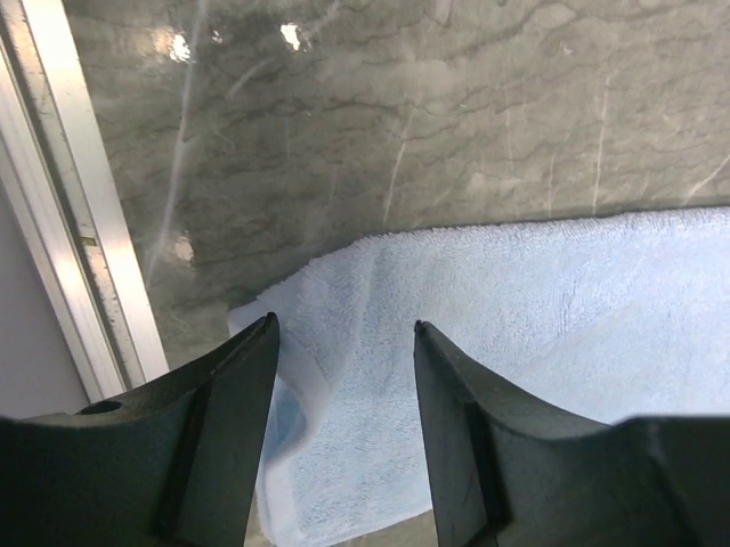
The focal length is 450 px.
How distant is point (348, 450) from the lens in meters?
0.22

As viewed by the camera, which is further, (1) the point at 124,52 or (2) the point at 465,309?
(2) the point at 465,309

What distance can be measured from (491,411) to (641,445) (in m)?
0.04

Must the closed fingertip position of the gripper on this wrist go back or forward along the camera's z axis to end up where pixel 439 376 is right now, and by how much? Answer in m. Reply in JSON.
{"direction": "back", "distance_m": 0.044}

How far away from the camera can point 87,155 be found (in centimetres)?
14.4

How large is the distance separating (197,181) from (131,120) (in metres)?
0.03

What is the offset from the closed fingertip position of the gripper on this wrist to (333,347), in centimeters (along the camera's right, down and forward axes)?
(-0.7, 1.2, 4.0)

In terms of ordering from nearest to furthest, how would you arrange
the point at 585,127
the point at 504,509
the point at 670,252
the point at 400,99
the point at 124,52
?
the point at 504,509 < the point at 124,52 < the point at 400,99 < the point at 585,127 < the point at 670,252

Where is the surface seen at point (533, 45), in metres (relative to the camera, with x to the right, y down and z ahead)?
(0.062, -0.084, 0.161)

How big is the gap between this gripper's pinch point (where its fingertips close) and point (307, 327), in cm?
3.6

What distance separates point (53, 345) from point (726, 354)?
34.9cm

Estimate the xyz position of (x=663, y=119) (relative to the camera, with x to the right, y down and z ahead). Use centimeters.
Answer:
(12.7, -6.7, 18.7)

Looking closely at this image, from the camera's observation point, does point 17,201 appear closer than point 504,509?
No

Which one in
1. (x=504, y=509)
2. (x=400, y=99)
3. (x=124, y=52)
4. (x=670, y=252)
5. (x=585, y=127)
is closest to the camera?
(x=504, y=509)

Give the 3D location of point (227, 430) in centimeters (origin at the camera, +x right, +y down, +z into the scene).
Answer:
(-2.9, 3.3, 9.5)

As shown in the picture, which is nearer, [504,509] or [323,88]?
[504,509]

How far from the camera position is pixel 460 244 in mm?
189

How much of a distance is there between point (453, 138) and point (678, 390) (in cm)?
22.1

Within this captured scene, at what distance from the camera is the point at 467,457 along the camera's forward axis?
0.253ft

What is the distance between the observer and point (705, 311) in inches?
9.60

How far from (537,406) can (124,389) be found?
0.17m

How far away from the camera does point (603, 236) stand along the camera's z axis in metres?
0.20

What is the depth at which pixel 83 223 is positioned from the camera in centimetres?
15.6

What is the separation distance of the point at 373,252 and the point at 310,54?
0.07m

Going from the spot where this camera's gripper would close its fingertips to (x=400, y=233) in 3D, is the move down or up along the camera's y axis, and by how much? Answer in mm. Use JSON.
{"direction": "up", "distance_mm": 35}

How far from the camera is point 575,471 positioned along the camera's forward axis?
0.04m

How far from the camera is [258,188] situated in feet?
0.52
